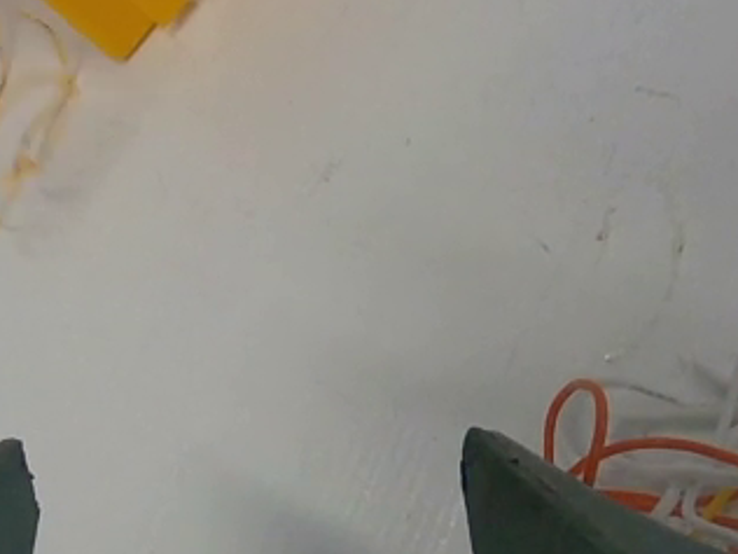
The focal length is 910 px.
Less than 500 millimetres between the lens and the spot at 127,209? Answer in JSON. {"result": true}
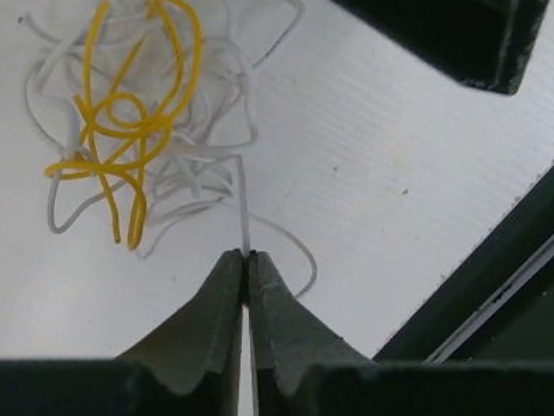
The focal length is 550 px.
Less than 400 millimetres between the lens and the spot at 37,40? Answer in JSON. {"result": true}
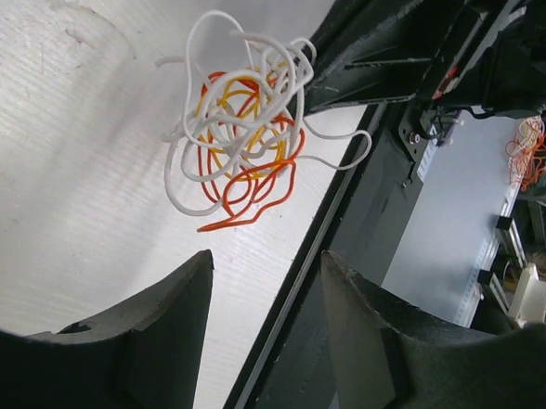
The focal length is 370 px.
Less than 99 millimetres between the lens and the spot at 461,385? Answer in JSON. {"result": true}
